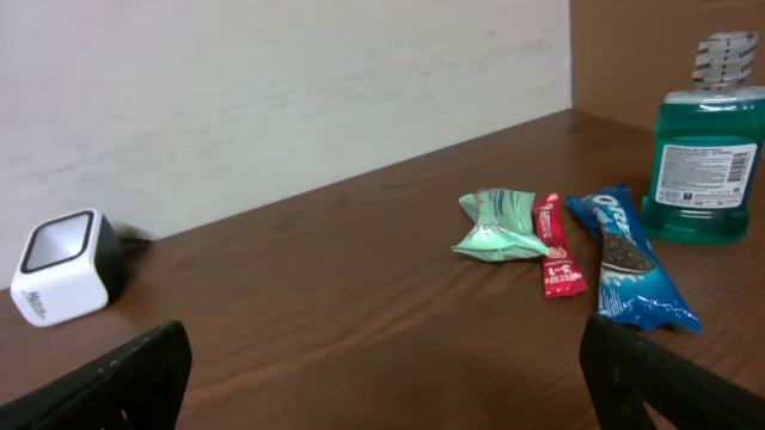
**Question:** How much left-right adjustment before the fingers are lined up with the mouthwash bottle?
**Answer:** 25.7cm right to line up with the mouthwash bottle.

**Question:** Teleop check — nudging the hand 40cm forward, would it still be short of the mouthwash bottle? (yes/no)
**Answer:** No

